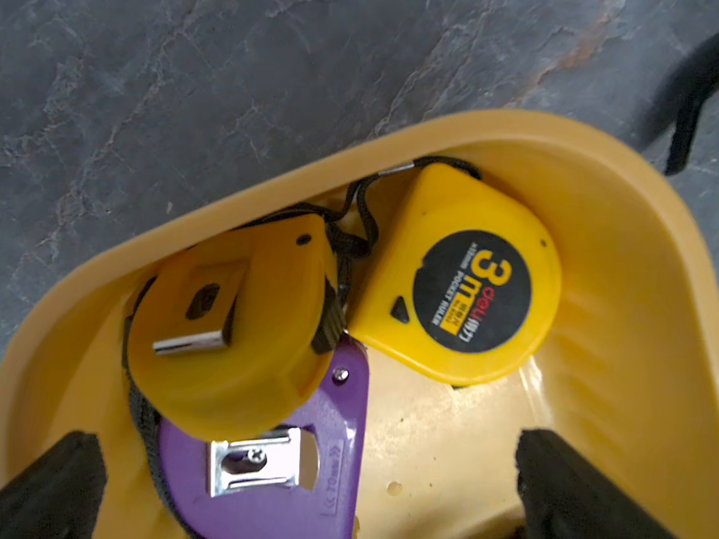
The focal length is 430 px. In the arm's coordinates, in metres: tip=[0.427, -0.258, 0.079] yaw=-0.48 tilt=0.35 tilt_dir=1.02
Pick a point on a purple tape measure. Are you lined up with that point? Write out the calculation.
Purple tape measure: pixel (263, 493)
Where the gripper would land: (294, 341)
Error right in the image ≈ -0.009 m
Error up in the image ≈ -0.034 m
Image right, in the arm's axes = (cos(yaw), sin(yaw)) = (cos(-0.48), sin(-0.48)) = (0.887, -0.462)
Image up, in the arm's axes = (-sin(yaw), cos(yaw)) = (0.462, 0.887)
Move = error right · image right + error up · image up = -0.009 · (0.887, -0.462) + (-0.034) · (0.462, 0.887) = (-0.024, -0.026) m
Target = tip + move = (0.427, -0.258) + (-0.024, -0.026) = (0.403, -0.284) m
Distance to move = √((-0.024)² + (-0.026)²) = 0.035 m
Lined up (within 0.02 m)? 0.035 ≥ 0.02, so no
